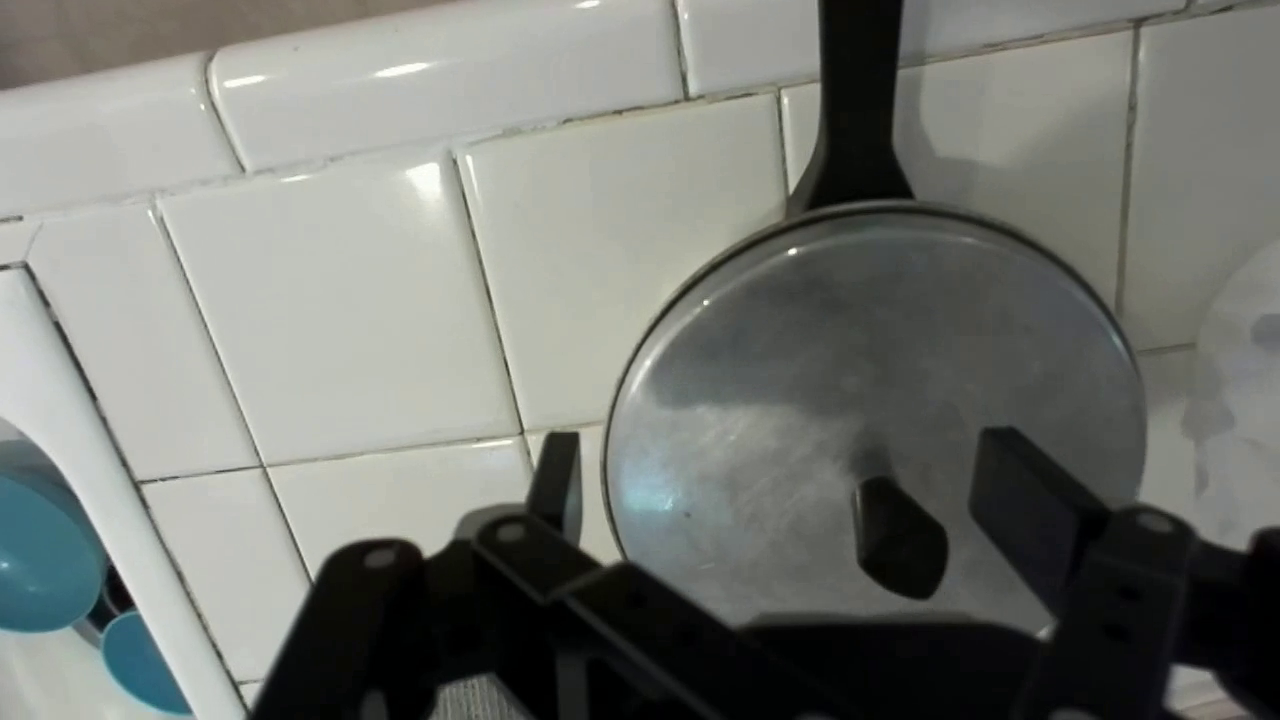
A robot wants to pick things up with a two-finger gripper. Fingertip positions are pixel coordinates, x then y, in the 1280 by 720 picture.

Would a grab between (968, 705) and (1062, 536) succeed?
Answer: No

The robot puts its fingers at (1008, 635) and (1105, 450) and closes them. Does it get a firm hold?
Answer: No

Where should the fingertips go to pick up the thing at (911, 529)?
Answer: [[857, 571], [926, 454]]

